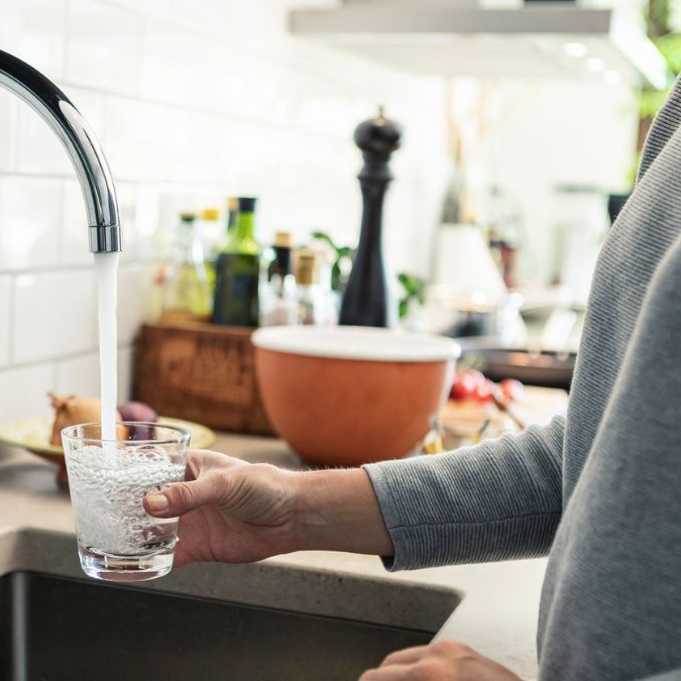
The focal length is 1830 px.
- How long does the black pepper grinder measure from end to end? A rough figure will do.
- 0.3 metres
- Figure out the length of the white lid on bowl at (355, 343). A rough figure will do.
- 0.2 metres
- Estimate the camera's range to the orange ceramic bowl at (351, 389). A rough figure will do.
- 1.9 metres
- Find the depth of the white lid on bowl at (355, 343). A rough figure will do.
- 2.0 metres
